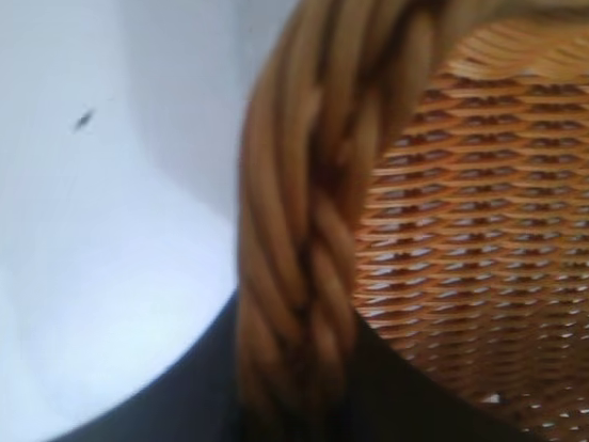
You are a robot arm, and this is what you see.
**What's the camera depth reading for the spot at column 123, row 137 in millimeters? No need to be exact.**
Looks like 197 mm.

**Which has the larger distance to the camera, the spot at column 45, row 152 or the spot at column 158, row 438?**
Farther: the spot at column 45, row 152

**Is the spot at column 67, row 203 less than 90 mm out from the lens?**
no

**What distance is the spot at column 414, row 297 from the camera at in millimeters? No need to be exact.**
The camera is 171 mm from the spot at column 414, row 297.

**What distance separates the spot at column 414, row 297 from the spot at column 158, row 438 in millimeters? No need to be exact.**
About 122 mm, straight-line.

**Give me the depth of the spot at column 191, row 53. Measure in millimeters. No need to be exact.**
192 mm, roughly.

**Compute the norm of the vector from the spot at column 45, row 152 to the spot at column 67, row 203. Measure in millimeters. No need to be exact.**
20 mm or so.

**More than 400 mm between the camera and the spot at column 85, row 19?**
no

